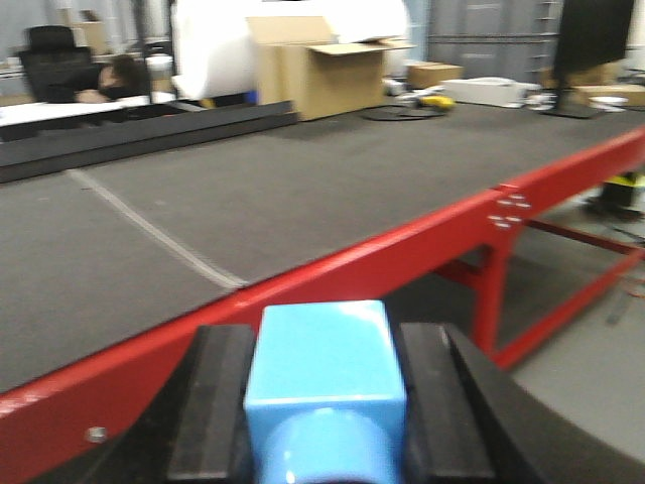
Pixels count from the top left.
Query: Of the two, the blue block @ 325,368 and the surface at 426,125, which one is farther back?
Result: The surface at 426,125.
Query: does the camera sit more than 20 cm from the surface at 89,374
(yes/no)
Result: Yes.
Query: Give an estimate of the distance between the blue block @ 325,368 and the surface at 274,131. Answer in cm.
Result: About 161.2 cm.
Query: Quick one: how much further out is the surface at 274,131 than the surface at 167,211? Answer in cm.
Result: About 65.5 cm.
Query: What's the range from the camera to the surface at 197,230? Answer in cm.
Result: About 91.7 cm.
